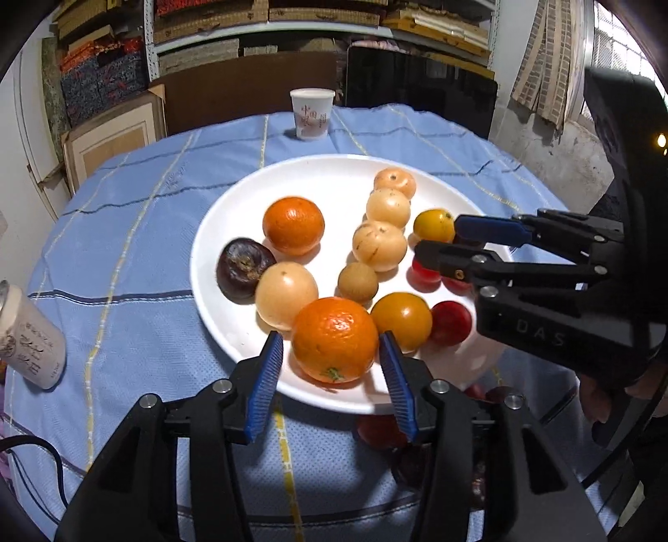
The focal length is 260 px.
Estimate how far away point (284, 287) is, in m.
0.140
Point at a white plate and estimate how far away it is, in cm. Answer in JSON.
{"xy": [337, 183], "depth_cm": 26.3}
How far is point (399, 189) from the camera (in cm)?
23.5
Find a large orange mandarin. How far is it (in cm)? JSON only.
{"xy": [335, 335], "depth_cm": 11.3}
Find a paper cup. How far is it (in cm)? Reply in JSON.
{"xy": [312, 104], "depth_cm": 33.1}
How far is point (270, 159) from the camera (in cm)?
33.6
